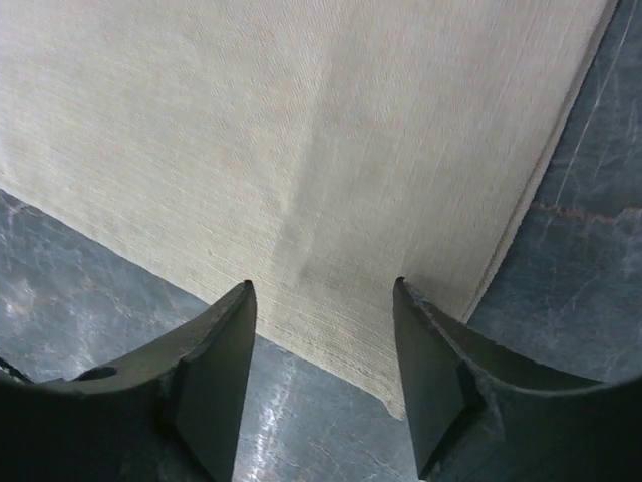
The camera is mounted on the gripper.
<question>What's the additional depth of the spot at pixel (x=249, y=103) compared with the spot at pixel (x=435, y=384)? Roughly is fine. Use a full sentence.</question>
<answer>In this image, the spot at pixel (x=249, y=103) is behind the spot at pixel (x=435, y=384) by roughly 7 centimeters.</answer>
<question>Estimate depth: the spot at pixel (x=247, y=397). Roughly is fine. Use a full sentence.</question>
<answer>The range from the camera to the spot at pixel (x=247, y=397) is 20 centimeters.</answer>
<question>Depth to the spot at pixel (x=245, y=168), please. Roughly is fine. Use a full sentence.</question>
<answer>The camera is separated from the spot at pixel (x=245, y=168) by 17 centimeters.</answer>
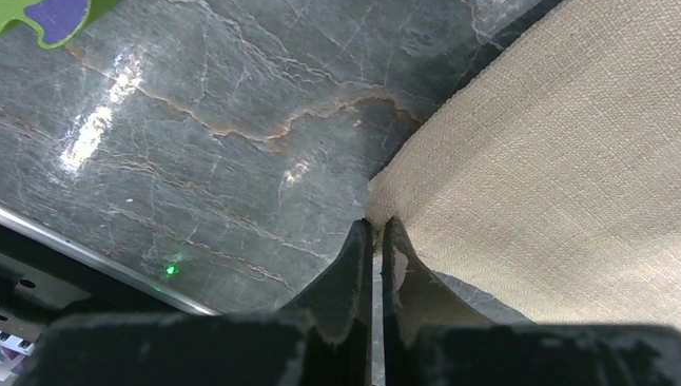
<question>What's the additional depth of the spot at pixel (x=319, y=147) compared with the spot at pixel (x=590, y=53)? Roughly is fine. Use a full sentence.</question>
<answer>In this image, the spot at pixel (x=319, y=147) is behind the spot at pixel (x=590, y=53) by roughly 4 centimeters.</answer>
<question>Estimate depth: the spot at pixel (x=656, y=229). Roughly is fine. Use a full sentence.</question>
<answer>The range from the camera to the spot at pixel (x=656, y=229) is 15 centimeters.</answer>
<question>Depth to the spot at pixel (x=21, y=157), please. Roughly is fine. Use a full sentence.</question>
<answer>The camera is separated from the spot at pixel (x=21, y=157) by 17 centimeters.</answer>
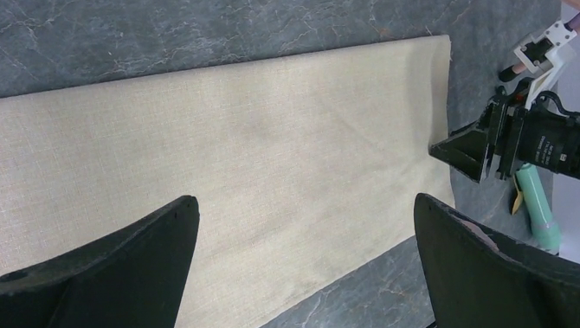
<question>What's the additional depth of the spot at pixel (x=15, y=229) compared with the spot at pixel (x=136, y=306)? Roughly is fine. Use a full sentence.</question>
<answer>In this image, the spot at pixel (x=15, y=229) is behind the spot at pixel (x=136, y=306) by roughly 15 centimeters.</answer>
<question>Estimate depth: the spot at pixel (x=573, y=234). Roughly is fine. Use a full sentence.</question>
<answer>The range from the camera to the spot at pixel (x=573, y=234) is 74 centimeters.</answer>
<question>Depth to the spot at pixel (x=380, y=242), please. Roughly is fine. Use a full sentence.</question>
<answer>The camera is separated from the spot at pixel (x=380, y=242) by 44 centimeters.</answer>
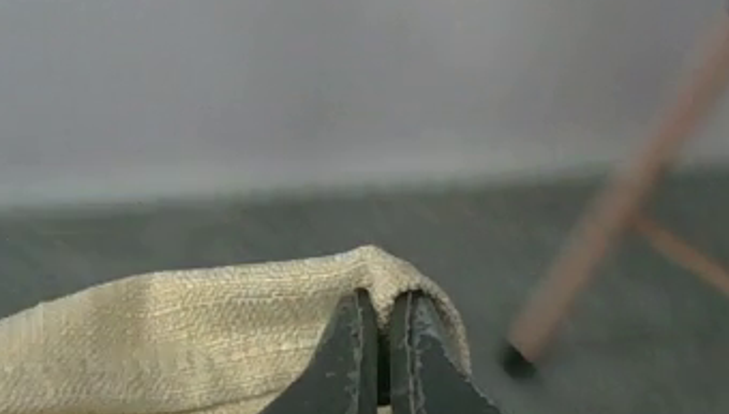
<question>Estimate depth: the spot at pixel (x=517, y=26). Roughly is fine. Use a full sentence.</question>
<answer>The range from the camera to the spot at pixel (x=517, y=26) is 68 centimeters.</answer>
<question>Depth to the spot at pixel (x=447, y=61), please. Roughly is fine. Use a full sentence.</question>
<answer>The camera is separated from the spot at pixel (x=447, y=61) by 71 centimeters.</answer>
